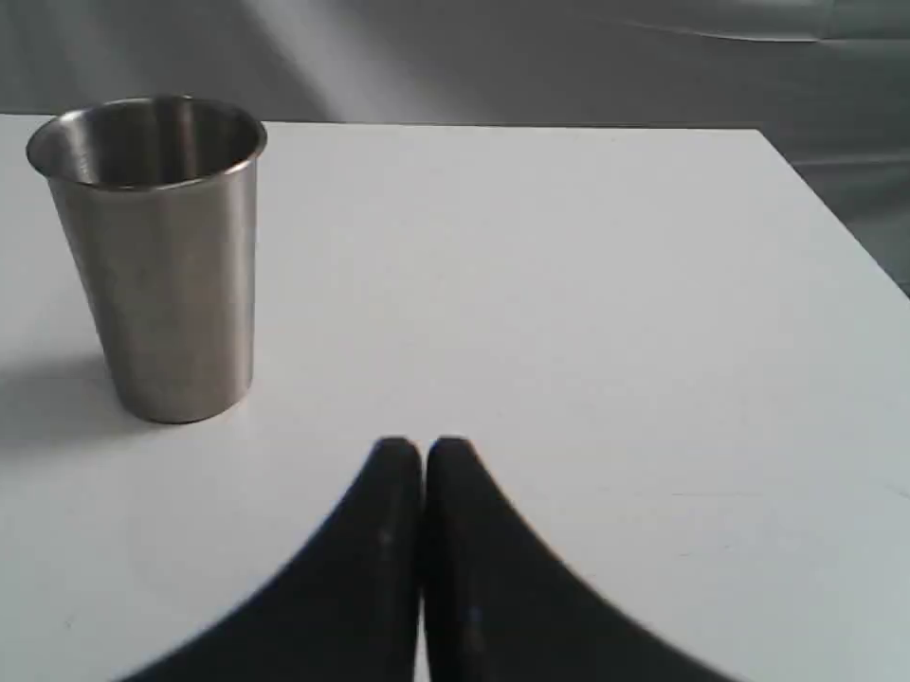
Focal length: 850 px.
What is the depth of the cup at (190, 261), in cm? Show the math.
True size ≈ 13.8 cm
Endpoints: (129, 99), (242, 396)
Size in pixels = √((242 - 129)² + (396 - 99)²) = 318 px
Depth = focal length × true size / size in pixels = 850 × 13.8 / 318 = 36.9 cm
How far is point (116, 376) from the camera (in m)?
0.372
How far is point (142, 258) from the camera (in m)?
0.320
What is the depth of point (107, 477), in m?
0.347
